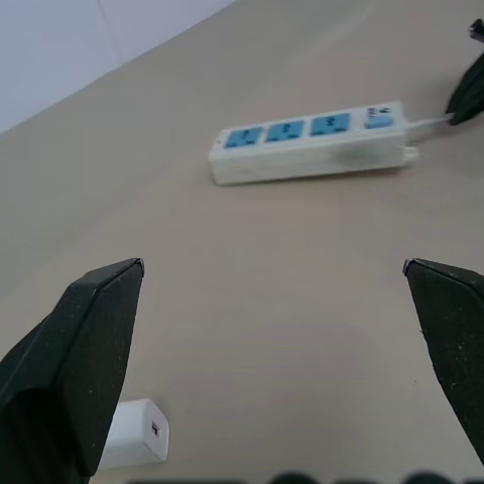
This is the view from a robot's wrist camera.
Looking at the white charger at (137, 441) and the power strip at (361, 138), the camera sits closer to the white charger.
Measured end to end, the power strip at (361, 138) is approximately 16 centimeters.
